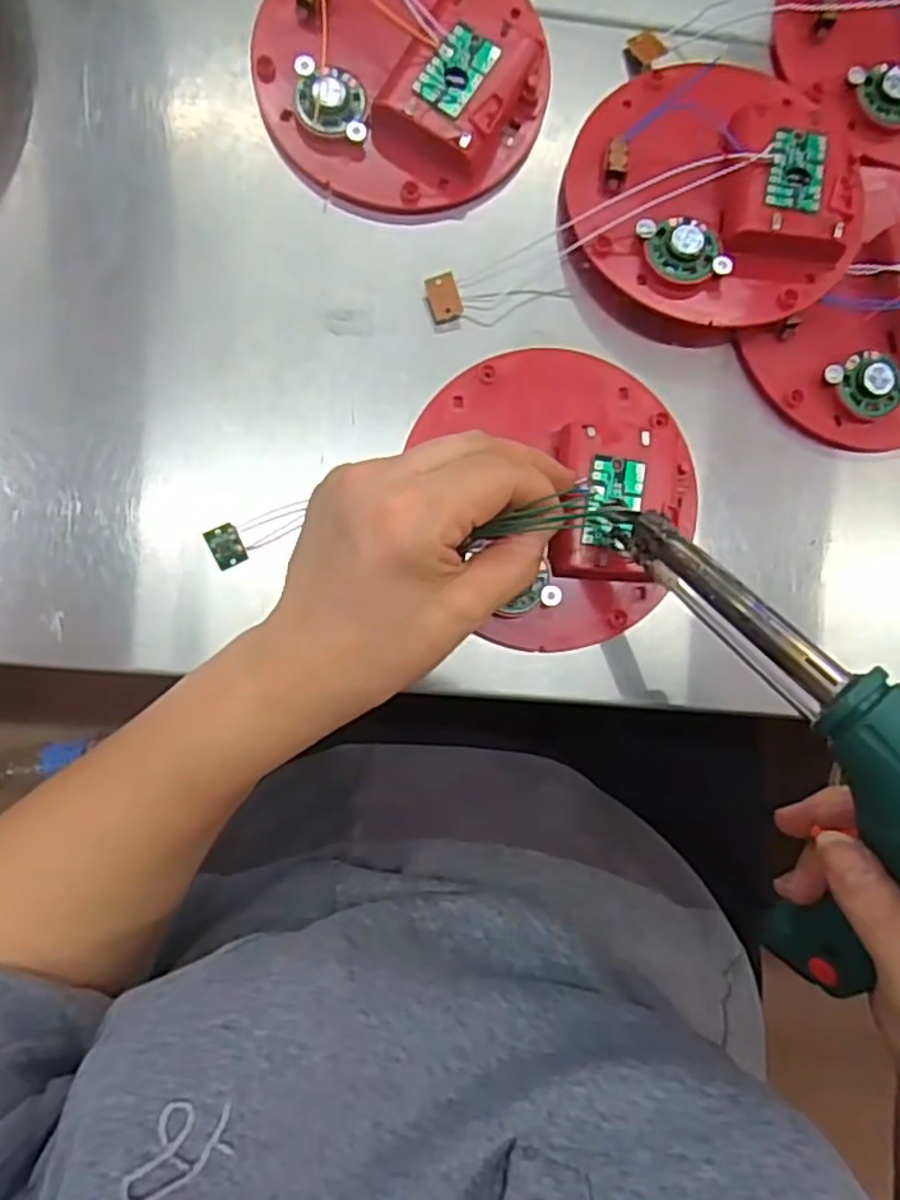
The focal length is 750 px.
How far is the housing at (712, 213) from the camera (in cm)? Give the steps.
Edge pixels: (560, 196), (863, 196)
Physical span ≈ 12.4 cm
Span in the image = 863 - 560 = 303 px
Distance = focal length * physical span / span in the image = 750 * 12.4 / 303 = 30.7 cm
